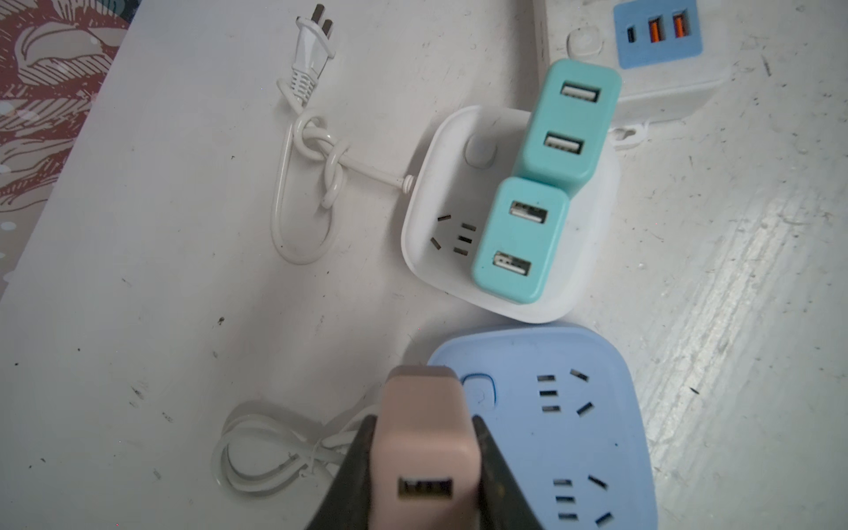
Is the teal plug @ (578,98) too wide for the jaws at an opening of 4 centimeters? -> No.
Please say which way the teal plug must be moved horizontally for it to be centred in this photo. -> left
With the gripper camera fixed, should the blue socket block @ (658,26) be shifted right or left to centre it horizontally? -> left
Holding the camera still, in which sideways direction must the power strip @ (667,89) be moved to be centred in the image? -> left
